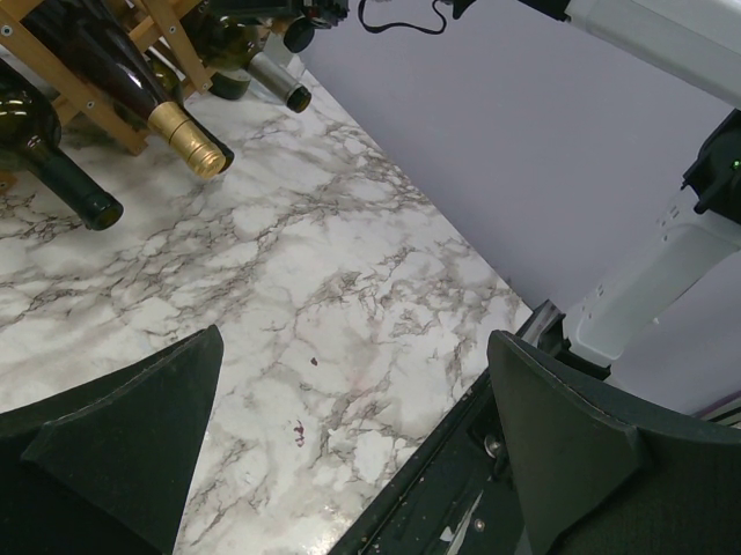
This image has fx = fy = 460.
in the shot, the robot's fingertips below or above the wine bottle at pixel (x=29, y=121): Below.
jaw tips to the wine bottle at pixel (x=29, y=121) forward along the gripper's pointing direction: 239mm.
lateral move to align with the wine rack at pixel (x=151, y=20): Left: 198mm.
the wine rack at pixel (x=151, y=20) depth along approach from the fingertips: 370mm.
